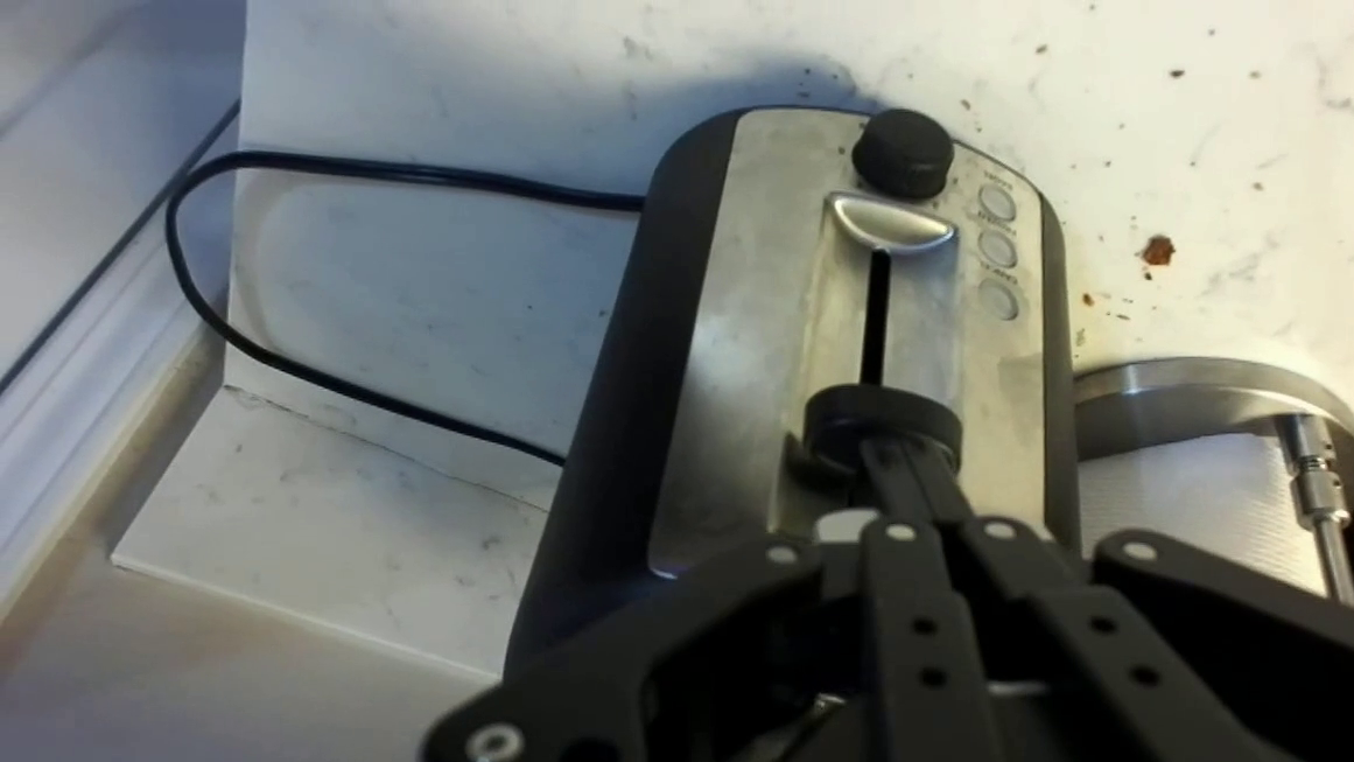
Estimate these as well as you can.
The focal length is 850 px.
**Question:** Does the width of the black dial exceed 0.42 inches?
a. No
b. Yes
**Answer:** b

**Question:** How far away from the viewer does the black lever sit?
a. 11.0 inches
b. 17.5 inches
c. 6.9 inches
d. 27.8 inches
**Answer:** c

